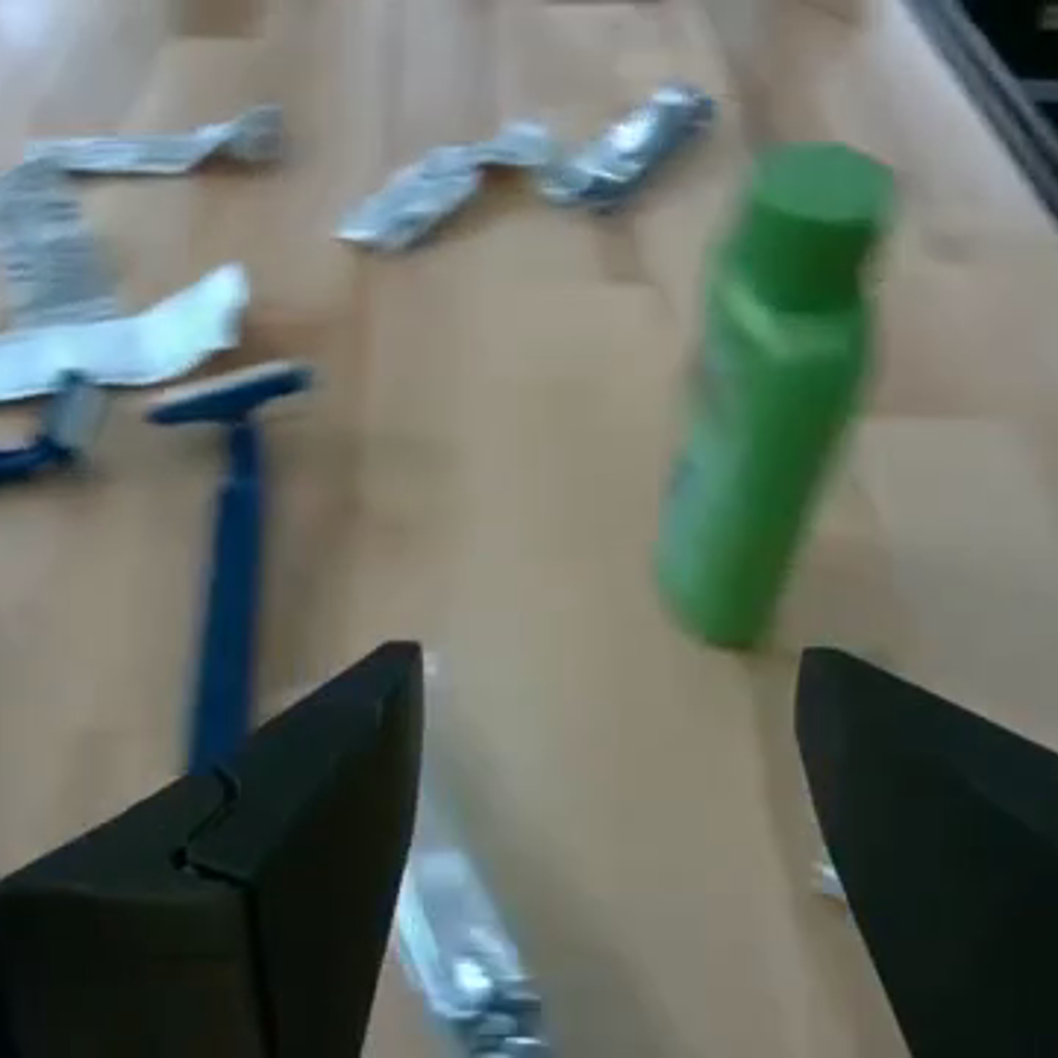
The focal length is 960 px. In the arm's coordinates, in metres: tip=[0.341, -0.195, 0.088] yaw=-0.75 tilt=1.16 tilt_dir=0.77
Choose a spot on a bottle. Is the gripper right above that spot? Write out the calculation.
Bottle: at (759, 398)
Spot straight below the gripper: (539, 959)
Error right in the image ≈ 0.028 m
Error up in the image ≈ 0.061 m
Image right, in the arm's axes = (cos(yaw), sin(yaw)) = (cos(-0.75), sin(-0.75)) = (0.732, -0.682)
Image up, in the arm's axes = (-sin(yaw), cos(yaw)) = (0.682, 0.732)
Move = error right × image right + error up × image up = 0.028 × (0.732, -0.682) + 0.061 × (0.682, 0.732) = (0.062, 0.026) m
Target = tip + move = (0.341, -0.195) + (0.062, 0.026) = (0.403, -0.169) m
Length of the move = √(0.062² + 0.026²) = 0.067 m
Lined up (within 0.02 m)? 0.067 ≥ 0.02, so no
